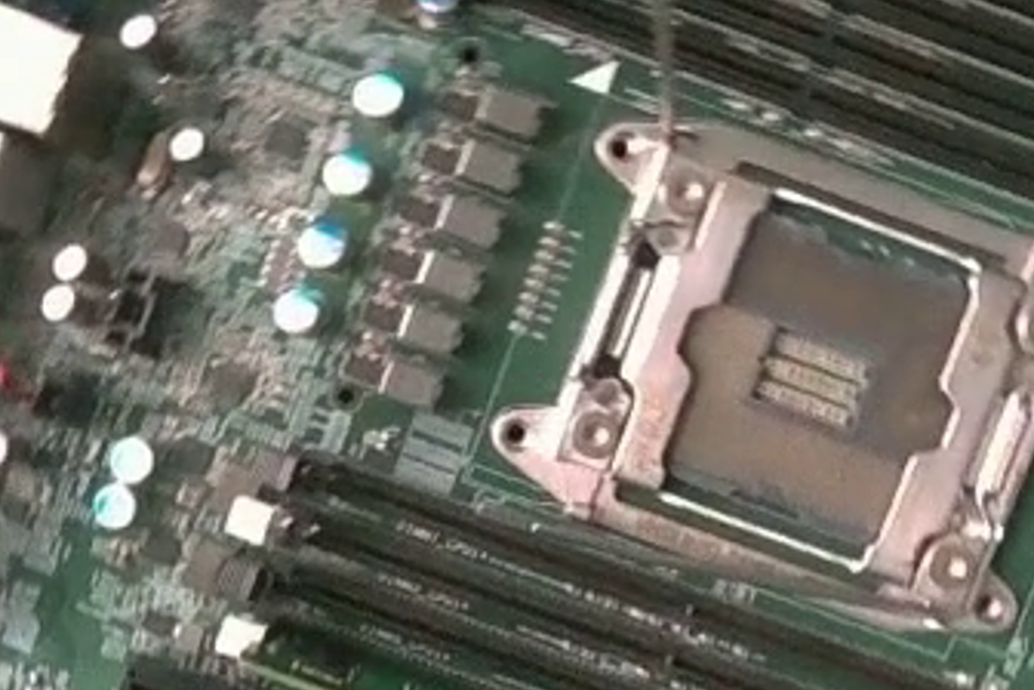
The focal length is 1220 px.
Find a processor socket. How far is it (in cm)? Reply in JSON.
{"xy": [813, 389], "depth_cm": 22.4}
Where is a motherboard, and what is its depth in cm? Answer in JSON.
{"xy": [869, 466], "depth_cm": 22.2}
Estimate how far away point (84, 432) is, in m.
0.229
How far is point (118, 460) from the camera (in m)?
0.222
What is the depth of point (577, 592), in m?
0.226
